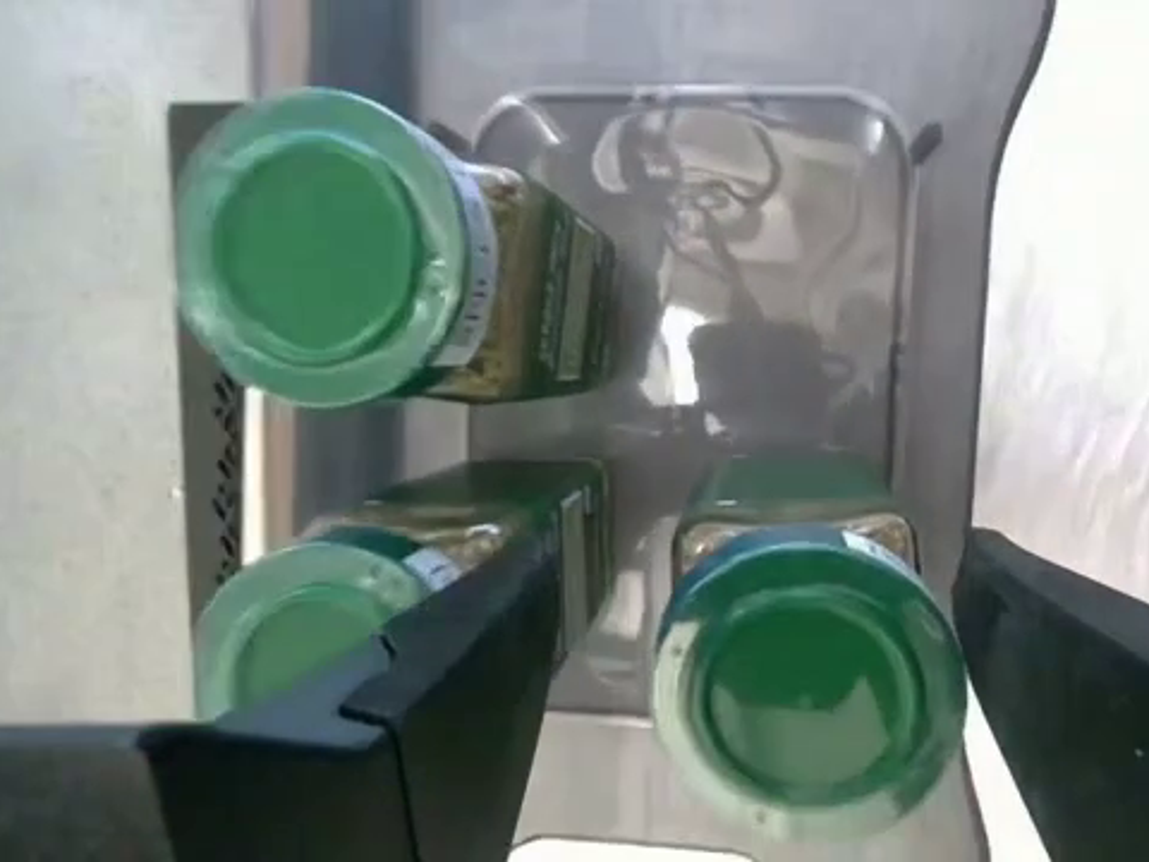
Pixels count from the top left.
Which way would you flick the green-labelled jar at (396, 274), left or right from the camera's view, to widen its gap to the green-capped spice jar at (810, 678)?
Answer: Left
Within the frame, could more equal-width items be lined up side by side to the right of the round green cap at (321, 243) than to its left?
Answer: Yes
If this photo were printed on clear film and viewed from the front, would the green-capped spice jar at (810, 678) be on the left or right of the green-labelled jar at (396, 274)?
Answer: Right
